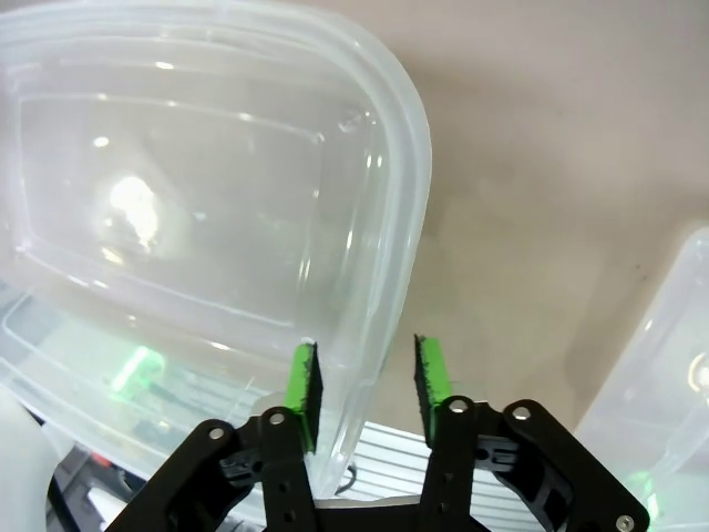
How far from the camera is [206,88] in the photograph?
6.65 inches

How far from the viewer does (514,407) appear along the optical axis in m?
0.104

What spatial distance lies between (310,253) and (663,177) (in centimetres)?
17.7

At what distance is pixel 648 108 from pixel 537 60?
5.6 centimetres

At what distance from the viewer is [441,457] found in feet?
0.290

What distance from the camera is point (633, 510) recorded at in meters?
0.061

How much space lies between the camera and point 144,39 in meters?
0.161

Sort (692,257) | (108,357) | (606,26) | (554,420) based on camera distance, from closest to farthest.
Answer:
(554,420) < (606,26) < (692,257) < (108,357)

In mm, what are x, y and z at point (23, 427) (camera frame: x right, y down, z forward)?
(-321, 149, 274)

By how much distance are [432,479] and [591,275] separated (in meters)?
0.143

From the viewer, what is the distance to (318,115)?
0.167m

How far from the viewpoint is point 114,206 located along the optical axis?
0.693 feet

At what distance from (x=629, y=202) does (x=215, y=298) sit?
224 millimetres

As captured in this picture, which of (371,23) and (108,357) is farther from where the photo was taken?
(108,357)

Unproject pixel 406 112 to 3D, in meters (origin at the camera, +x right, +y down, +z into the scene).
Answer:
(0.021, -0.067, 0.156)

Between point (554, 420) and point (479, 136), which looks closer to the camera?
point (554, 420)

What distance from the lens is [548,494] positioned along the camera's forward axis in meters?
0.083

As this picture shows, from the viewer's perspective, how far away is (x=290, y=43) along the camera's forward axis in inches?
6.03

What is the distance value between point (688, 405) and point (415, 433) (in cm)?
19.6

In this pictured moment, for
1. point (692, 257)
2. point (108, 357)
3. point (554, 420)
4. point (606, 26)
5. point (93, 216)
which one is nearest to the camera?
point (554, 420)

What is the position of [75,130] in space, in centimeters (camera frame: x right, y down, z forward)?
(-17.0, -8.8, 19.3)

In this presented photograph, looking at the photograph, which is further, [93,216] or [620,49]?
[93,216]

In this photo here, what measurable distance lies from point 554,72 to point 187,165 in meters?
0.178
